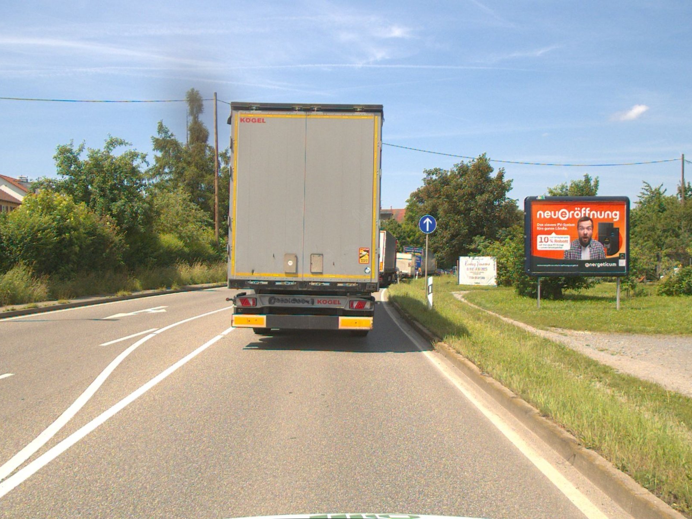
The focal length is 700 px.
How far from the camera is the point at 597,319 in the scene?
890 inches

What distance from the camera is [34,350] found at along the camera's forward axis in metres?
11.1

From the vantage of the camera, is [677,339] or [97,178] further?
[97,178]

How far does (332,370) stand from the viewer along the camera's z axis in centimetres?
983

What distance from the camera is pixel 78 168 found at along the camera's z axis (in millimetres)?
30024

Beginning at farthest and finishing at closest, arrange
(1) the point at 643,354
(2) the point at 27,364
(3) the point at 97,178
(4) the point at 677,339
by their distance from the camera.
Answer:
(3) the point at 97,178 → (4) the point at 677,339 → (1) the point at 643,354 → (2) the point at 27,364

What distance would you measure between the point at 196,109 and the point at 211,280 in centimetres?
2189

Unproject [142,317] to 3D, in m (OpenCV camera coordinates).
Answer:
(-5.17, 1.39, 17.61)

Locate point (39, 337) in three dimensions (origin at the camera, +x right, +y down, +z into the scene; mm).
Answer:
(-5726, 1378, 12886)

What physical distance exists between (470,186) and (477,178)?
2.65 feet

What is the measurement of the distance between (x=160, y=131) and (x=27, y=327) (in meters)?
40.8

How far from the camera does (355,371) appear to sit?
973 cm

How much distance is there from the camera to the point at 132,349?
11513mm

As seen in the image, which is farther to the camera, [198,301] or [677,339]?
[198,301]

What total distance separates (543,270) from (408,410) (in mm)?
20216

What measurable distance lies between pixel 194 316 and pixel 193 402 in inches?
425

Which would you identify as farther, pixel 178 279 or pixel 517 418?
pixel 178 279

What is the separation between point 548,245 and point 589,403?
67.6 feet

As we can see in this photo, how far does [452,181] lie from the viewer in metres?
49.7

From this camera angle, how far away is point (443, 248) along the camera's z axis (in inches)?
2015

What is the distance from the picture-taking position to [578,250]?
26.3 metres

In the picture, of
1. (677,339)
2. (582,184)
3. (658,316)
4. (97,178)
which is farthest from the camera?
(582,184)

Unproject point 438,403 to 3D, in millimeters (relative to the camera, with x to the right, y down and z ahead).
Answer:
(1004, 1489, 7605)
